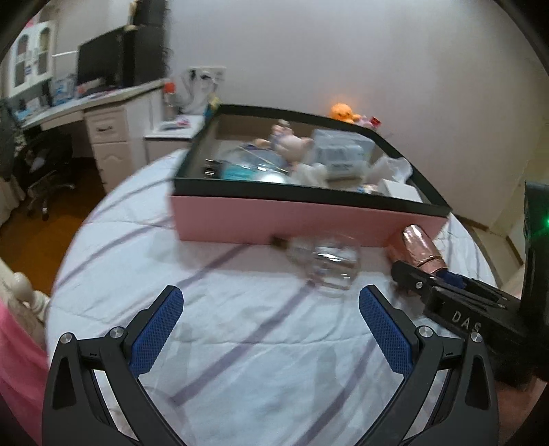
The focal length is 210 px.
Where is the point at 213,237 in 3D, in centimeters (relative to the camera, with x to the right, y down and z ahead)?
(-4.6, 1.0, 16.9)

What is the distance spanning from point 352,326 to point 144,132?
4.170ft

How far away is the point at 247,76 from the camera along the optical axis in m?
1.069

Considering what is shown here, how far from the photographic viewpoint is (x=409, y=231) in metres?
0.169

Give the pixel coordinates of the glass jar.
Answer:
[326,264]

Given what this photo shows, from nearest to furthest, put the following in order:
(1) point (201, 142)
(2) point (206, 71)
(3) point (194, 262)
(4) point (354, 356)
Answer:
(4) point (354, 356)
(3) point (194, 262)
(1) point (201, 142)
(2) point (206, 71)

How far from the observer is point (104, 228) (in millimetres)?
155

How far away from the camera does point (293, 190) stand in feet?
0.483

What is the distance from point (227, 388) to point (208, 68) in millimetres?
1470

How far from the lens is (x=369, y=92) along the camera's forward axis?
3.526 feet

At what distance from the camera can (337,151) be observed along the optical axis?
24.4 cm

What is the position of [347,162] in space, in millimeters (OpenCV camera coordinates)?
(102, -83, 255)

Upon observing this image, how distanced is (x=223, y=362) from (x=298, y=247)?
0.336 feet

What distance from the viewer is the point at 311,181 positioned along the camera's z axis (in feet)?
0.543

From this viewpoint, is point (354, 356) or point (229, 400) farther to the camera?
point (354, 356)

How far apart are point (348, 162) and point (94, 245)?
11.85 inches

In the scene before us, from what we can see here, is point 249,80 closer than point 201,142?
No

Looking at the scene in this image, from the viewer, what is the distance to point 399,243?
0.170m
